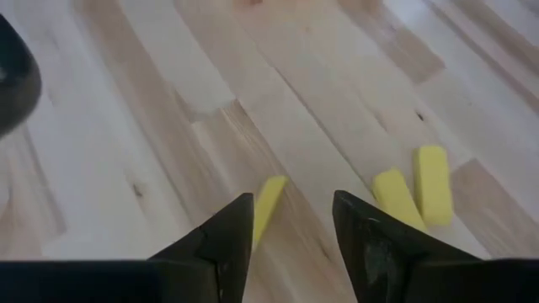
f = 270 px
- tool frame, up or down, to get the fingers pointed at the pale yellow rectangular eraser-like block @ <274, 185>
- Down
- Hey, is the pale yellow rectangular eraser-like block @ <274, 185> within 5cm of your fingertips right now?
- Nope
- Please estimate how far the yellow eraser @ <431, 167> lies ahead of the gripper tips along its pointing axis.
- 3.7in
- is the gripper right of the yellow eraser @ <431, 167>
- Nope
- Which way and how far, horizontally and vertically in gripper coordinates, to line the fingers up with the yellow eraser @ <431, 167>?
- Right: 4.4in; down: 0.9in
